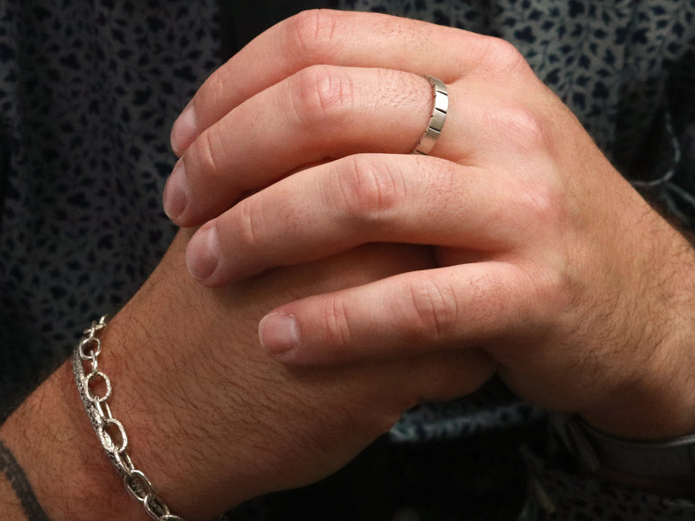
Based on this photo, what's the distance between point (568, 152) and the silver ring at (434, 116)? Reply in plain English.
It comes to 5 centimetres.
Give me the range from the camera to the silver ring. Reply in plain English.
Close to 45 centimetres.
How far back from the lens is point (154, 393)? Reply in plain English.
Its depth is about 48 centimetres.
